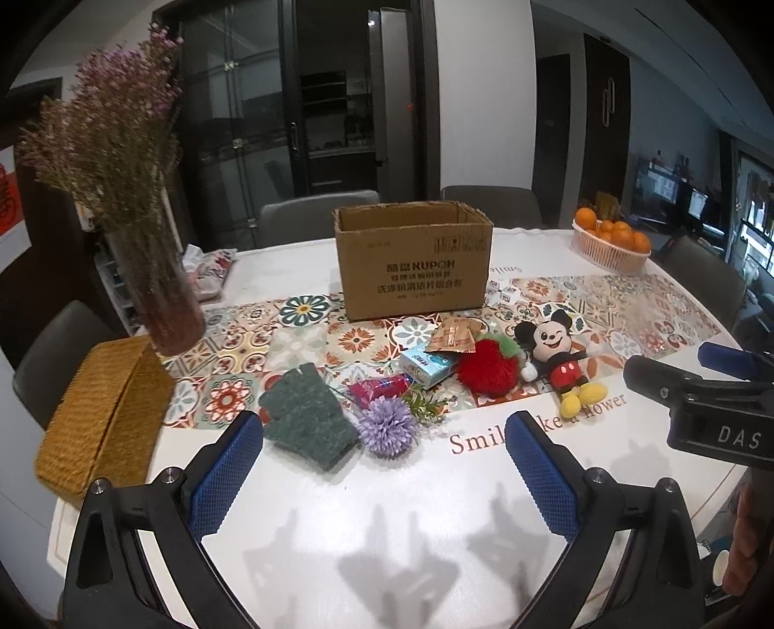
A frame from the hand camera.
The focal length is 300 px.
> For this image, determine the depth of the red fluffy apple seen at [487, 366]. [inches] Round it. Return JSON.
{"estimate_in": 13}
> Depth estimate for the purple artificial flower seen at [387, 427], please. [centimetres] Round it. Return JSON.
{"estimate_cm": 27}
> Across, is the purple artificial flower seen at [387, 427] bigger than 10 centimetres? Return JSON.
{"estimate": false}
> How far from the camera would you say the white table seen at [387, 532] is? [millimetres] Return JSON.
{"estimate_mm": 228}
